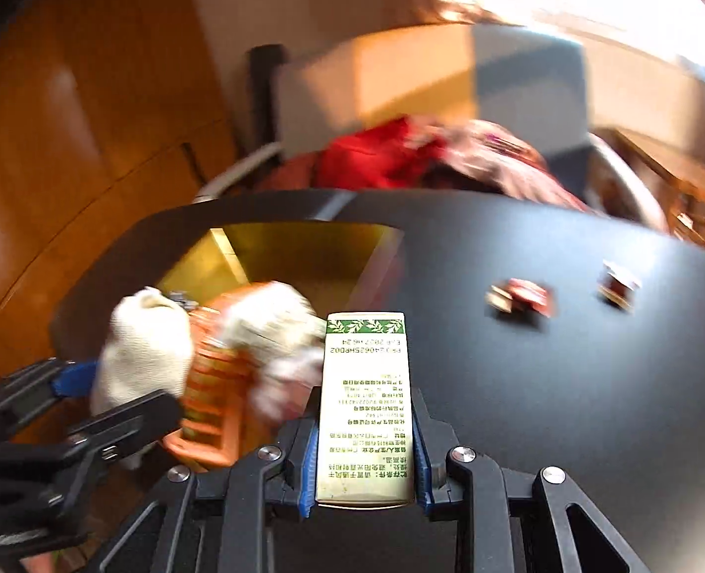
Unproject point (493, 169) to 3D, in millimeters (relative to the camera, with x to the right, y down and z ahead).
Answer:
(265, -231, 511)

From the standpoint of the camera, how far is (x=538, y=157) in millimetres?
715

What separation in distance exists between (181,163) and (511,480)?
5.029ft

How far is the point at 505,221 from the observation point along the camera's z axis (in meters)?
0.370

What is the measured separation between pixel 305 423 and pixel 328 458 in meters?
0.014

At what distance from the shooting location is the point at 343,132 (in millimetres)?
979

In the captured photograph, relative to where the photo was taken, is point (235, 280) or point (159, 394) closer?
point (159, 394)

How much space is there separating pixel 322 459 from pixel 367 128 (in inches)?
40.78

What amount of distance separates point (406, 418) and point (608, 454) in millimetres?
193

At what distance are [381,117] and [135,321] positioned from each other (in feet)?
3.241

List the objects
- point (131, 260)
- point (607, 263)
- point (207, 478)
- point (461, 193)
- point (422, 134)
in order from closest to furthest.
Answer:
point (207, 478), point (607, 263), point (461, 193), point (131, 260), point (422, 134)

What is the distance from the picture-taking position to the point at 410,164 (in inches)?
24.62

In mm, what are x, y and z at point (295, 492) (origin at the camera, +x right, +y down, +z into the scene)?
(-15, 52, 64)

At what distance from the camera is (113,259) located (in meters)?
0.670

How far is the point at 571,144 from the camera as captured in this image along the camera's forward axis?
2.162 ft

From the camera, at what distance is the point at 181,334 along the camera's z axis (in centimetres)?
12.2

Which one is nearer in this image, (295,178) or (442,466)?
(442,466)

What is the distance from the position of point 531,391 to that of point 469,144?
550mm

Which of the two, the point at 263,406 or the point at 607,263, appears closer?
the point at 263,406

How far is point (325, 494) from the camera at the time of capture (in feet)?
0.250

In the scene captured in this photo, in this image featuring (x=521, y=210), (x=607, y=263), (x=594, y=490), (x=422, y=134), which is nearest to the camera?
(x=594, y=490)

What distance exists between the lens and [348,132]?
973 millimetres

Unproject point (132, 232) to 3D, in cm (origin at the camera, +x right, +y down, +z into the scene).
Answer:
(-71.1, -19.3, 79.0)
